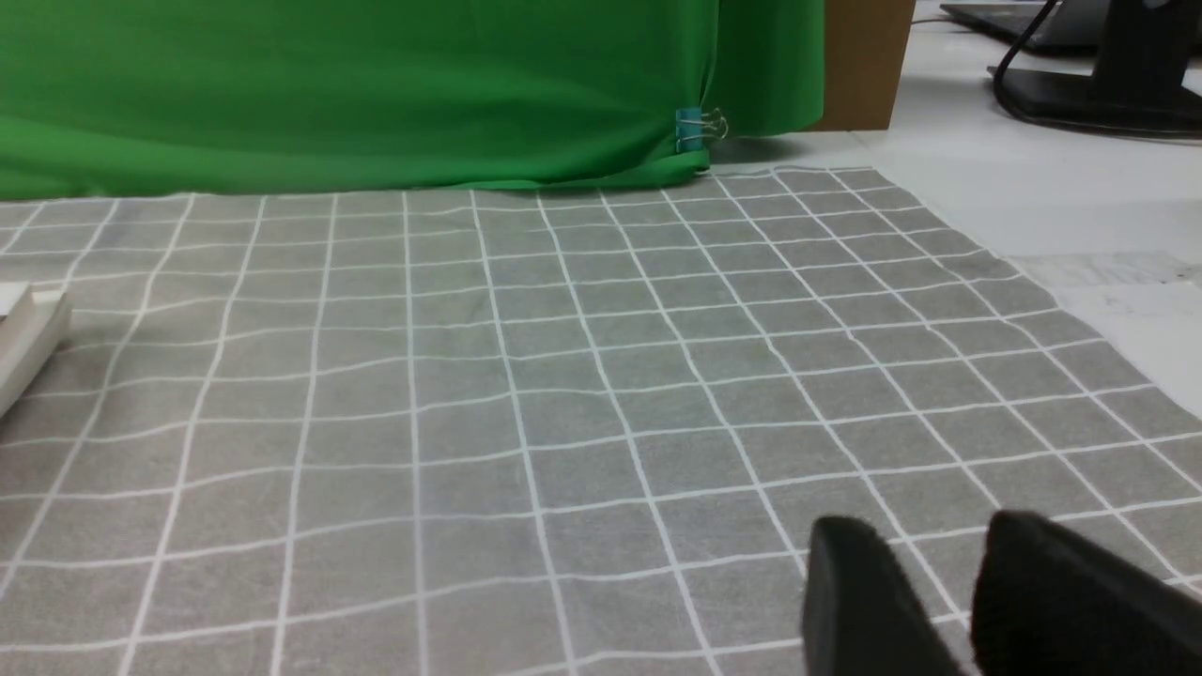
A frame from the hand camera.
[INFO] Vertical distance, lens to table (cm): 23.6
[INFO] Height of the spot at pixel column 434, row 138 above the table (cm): 3.2
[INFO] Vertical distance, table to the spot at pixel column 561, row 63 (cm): 8.3
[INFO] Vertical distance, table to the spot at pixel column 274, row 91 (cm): 6.6
